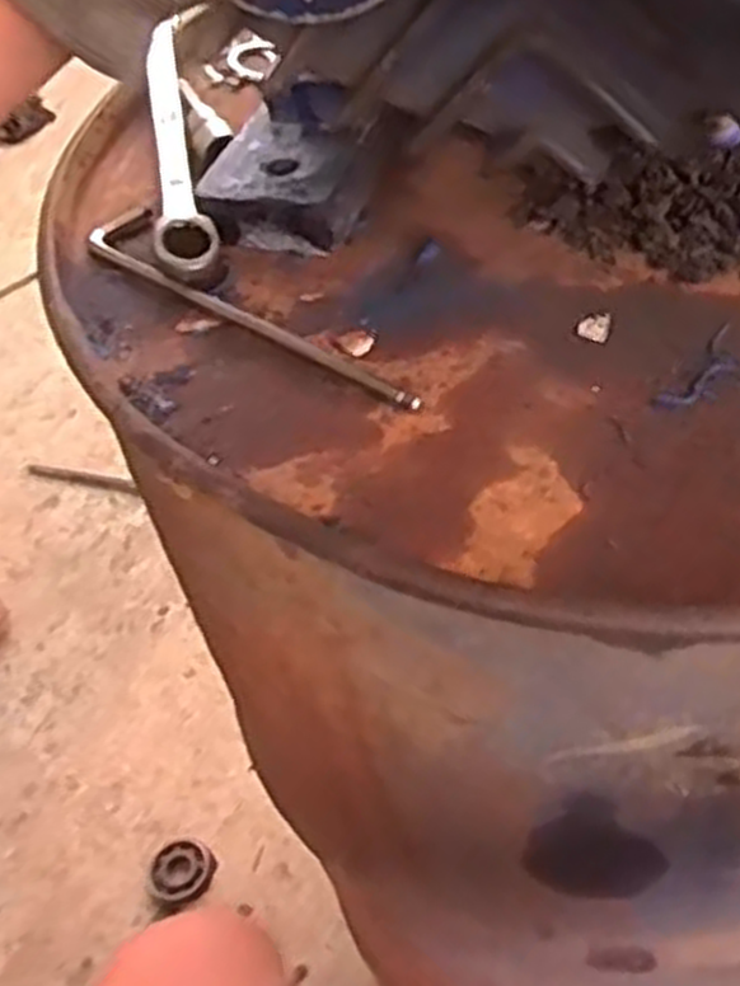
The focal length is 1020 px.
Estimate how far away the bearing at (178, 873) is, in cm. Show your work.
Endpoints: (180, 838), (180, 907)
Actual span: about 7.9 cm
Span in the image = 907 - 838 = 69 px
Distance = focal length * actual span / span in the image = 1020 * 7.9 / 69 = 116.8 cm
